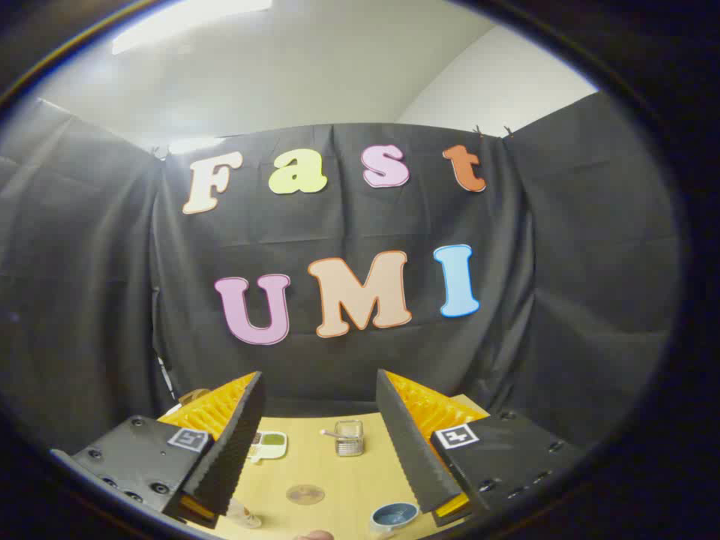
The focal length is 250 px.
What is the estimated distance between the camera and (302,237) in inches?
34.03

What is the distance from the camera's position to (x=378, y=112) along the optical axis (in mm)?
1879

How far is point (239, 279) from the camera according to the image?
81.3 centimetres

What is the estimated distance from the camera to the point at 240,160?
2.910ft

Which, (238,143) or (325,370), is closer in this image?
(325,370)

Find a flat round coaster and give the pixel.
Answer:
[305, 493]

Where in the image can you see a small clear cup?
[348, 437]

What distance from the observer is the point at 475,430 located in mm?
65

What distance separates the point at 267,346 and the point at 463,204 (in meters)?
1.05

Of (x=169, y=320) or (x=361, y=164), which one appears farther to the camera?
(x=361, y=164)

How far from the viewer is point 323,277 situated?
84.8 centimetres

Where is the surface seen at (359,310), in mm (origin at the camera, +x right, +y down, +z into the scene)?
(0, 160, 851)

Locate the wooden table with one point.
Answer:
[329, 466]

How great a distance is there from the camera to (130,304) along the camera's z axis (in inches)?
23.79

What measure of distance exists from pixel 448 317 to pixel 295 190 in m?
0.81

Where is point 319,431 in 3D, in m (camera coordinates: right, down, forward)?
(-0.107, 0.567, 0.589)

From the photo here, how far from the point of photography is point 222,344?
30.27 inches

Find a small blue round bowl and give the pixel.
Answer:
[395, 515]

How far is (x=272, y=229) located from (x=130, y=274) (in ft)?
2.01

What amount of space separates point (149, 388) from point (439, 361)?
115.1 centimetres

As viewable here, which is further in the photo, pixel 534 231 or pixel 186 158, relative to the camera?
pixel 534 231
